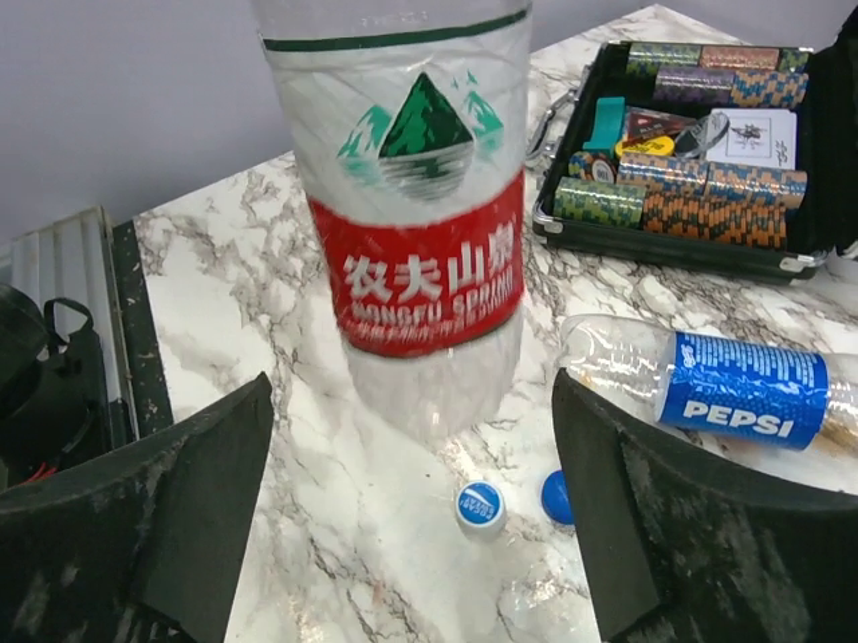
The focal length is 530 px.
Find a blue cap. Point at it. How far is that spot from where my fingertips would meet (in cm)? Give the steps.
Where the fingertips would meet: at (411, 394), depth ≈ 14.9 cm
Blue cap: at (555, 494), depth ≈ 30.6 cm
Ahead = object depth − fingertip depth = 30.6 − 14.9 = 15.7 cm
Right of the fingertips ≈ 7.8 cm
Down from the fingertips ≈ 8.0 cm
Straight-line distance = √(ahead² + right² + down²) = √(15.7² + 7.8² + 8.0²) = 19.3 cm
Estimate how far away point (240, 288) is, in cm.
47.0
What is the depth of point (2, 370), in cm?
30.6
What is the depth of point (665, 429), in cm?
33.4
